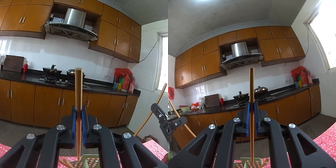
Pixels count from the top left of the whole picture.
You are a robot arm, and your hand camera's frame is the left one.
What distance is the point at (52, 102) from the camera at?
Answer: 1.31 meters
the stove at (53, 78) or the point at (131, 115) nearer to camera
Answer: the stove at (53, 78)
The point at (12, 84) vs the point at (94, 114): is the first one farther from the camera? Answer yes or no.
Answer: no
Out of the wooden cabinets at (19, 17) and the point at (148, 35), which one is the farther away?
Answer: the point at (148, 35)
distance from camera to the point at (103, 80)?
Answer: 2.16 meters
